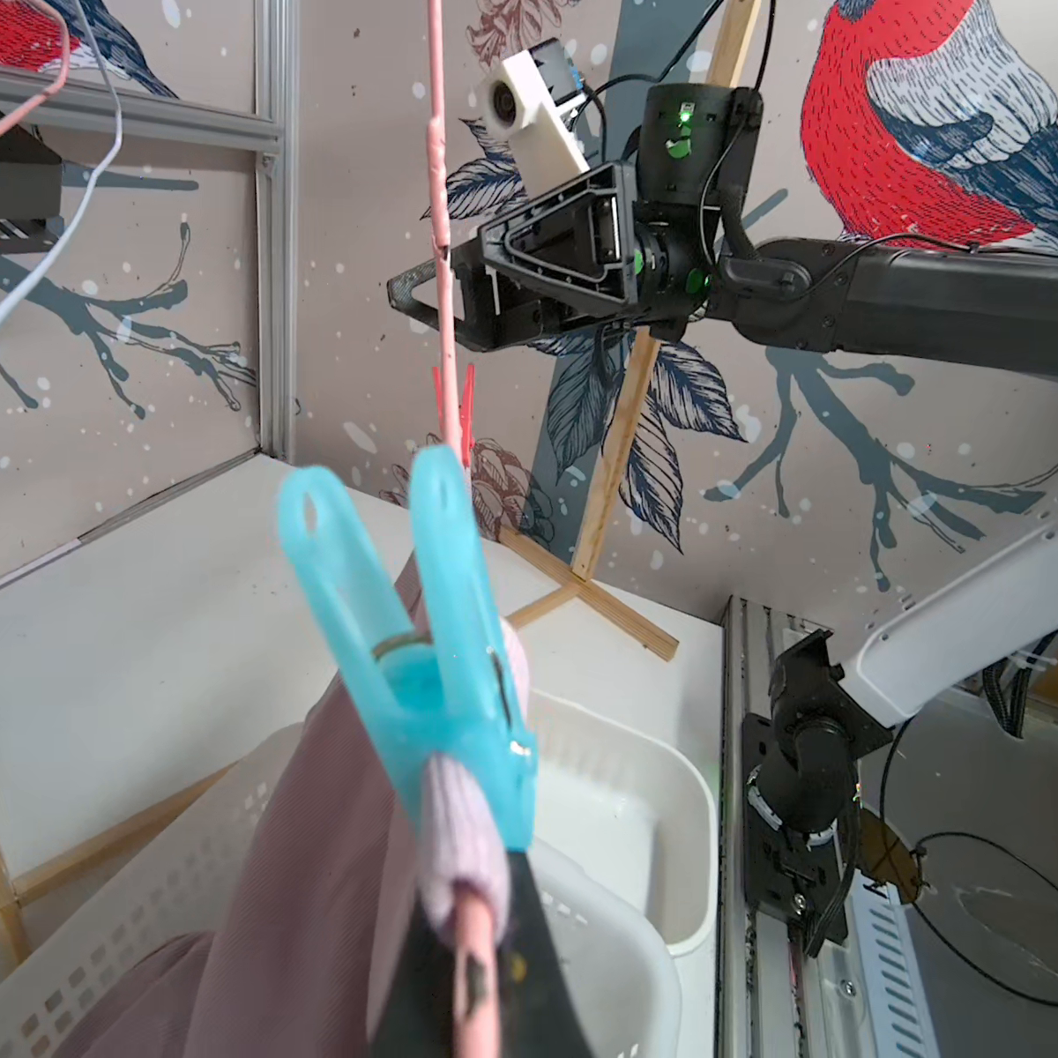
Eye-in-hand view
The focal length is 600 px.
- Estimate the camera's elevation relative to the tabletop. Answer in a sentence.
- The lens's height over the tabletop is 41.7 cm.
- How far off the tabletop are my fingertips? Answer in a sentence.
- The fingertips are 32.7 cm off the tabletop.
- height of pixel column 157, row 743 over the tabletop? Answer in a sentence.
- Relative to the tabletop, the height of pixel column 157, row 743 is 0.0 cm.
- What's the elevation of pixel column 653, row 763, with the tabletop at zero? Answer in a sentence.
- Pixel column 653, row 763 is 4.0 cm above the tabletop.
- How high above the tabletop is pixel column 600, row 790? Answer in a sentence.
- Pixel column 600, row 790 is 0.0 cm above the tabletop.
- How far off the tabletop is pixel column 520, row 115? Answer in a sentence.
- Relative to the tabletop, the height of pixel column 520, row 115 is 44.4 cm.
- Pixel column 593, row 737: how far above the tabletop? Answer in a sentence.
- Relative to the tabletop, the height of pixel column 593, row 737 is 3.7 cm.
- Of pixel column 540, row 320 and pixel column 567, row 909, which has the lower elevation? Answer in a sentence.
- Of pixel column 540, row 320 and pixel column 567, row 909, pixel column 567, row 909 is lower.
